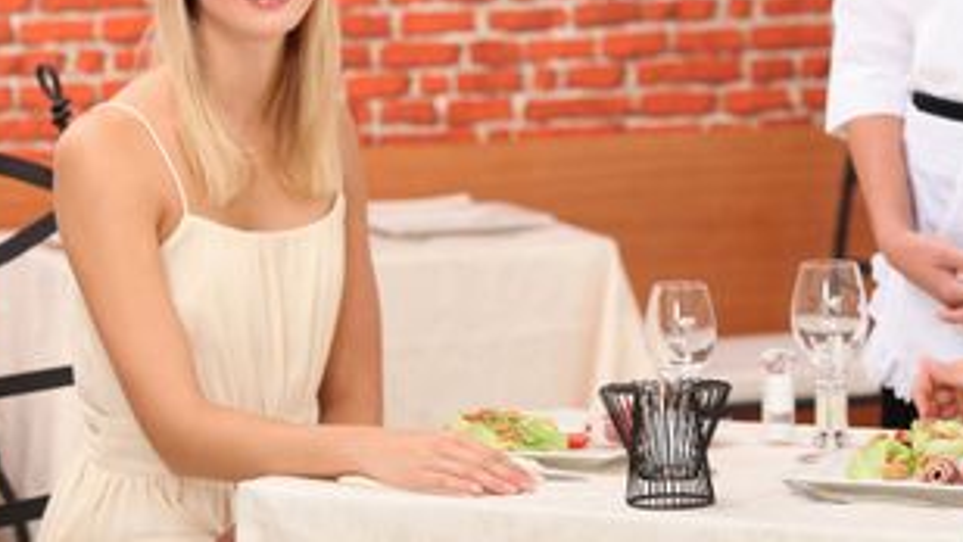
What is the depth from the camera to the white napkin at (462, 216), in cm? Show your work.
Edges: (368, 225), (551, 215)
True span across the line of sight: about 34.7 cm
Span in pixels = sqrt((551 - 368)^2 + (225 - 215)^2) = 183 px
Focal length: about 2710 px
Depth = focal length * true span / span in pixels = 2710 * 34.7 / 183 = 513.9 cm
